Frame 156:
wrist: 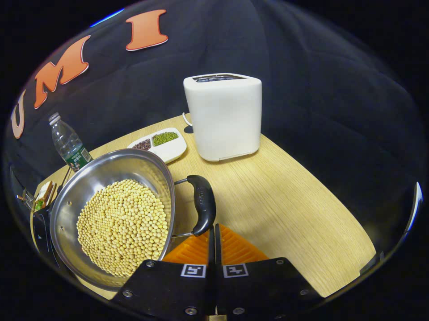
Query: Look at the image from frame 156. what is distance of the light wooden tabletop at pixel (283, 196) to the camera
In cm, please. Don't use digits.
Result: Nineteen centimetres
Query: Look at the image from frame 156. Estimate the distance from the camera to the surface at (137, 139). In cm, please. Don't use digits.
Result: Thirty-nine centimetres
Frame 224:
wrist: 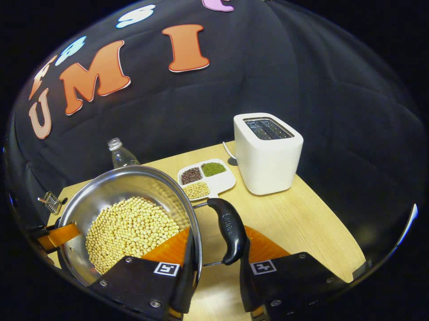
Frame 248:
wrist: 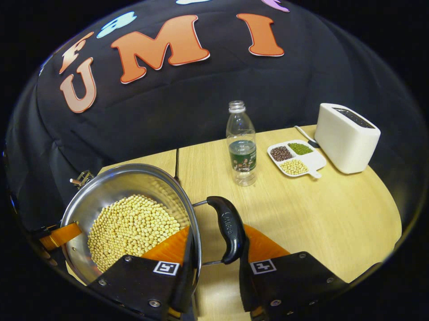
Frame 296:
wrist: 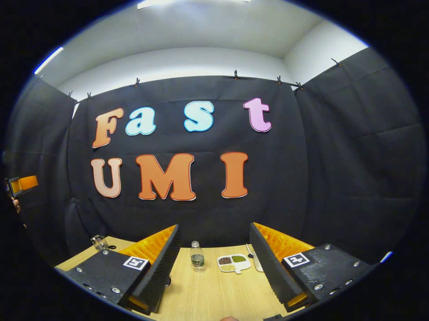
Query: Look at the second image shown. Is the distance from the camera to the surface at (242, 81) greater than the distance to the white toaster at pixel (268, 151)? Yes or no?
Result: Yes
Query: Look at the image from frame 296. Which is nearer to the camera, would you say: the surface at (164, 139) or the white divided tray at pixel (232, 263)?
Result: The white divided tray at pixel (232, 263)
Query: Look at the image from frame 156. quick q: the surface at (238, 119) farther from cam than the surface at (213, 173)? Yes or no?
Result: No
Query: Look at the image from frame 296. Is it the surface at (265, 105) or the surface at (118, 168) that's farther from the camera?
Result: The surface at (265, 105)
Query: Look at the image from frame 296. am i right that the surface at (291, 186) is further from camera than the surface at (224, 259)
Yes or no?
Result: Yes
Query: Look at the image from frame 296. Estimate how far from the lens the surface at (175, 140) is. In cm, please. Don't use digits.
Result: Eighty centimetres
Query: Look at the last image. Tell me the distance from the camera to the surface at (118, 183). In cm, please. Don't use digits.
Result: Seventy-two centimetres
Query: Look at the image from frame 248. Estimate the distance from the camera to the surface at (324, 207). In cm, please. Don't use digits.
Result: Twenty-four centimetres
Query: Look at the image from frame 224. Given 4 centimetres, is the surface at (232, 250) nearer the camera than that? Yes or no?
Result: No
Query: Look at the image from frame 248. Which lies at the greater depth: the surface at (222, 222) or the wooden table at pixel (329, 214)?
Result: The wooden table at pixel (329, 214)
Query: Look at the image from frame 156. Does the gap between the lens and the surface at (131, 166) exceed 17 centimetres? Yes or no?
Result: Yes
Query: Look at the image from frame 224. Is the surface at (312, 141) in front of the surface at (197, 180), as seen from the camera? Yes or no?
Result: No
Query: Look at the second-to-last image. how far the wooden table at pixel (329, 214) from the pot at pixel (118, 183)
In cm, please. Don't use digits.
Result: Forty-three centimetres
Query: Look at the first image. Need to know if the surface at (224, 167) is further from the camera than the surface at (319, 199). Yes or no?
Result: Yes
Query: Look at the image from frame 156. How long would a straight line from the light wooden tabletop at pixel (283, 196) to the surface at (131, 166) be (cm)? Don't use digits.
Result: Twenty-seven centimetres
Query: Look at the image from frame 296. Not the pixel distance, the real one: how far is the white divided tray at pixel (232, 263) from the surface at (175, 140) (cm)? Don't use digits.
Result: Eighty-one centimetres
